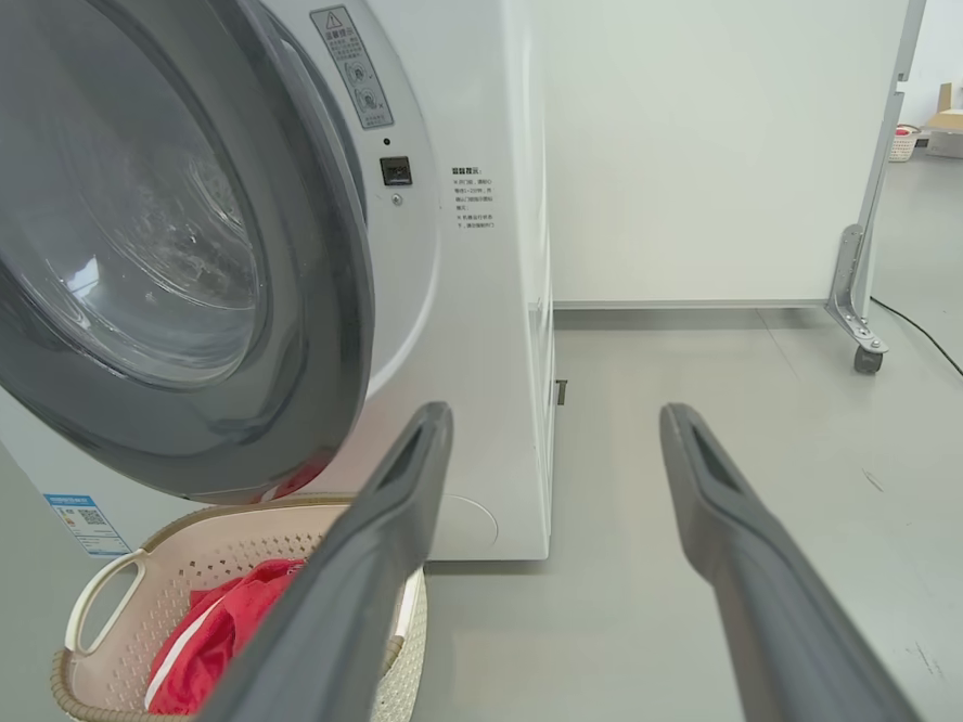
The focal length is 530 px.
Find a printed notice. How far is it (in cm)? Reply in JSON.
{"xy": [475, 198], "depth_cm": 38.0}
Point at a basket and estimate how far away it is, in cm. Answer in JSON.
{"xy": [215, 542], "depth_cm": 53.6}
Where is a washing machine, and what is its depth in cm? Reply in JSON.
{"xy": [191, 247], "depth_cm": 45.2}
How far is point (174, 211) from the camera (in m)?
0.438
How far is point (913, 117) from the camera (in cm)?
261.7
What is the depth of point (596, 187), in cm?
95.1
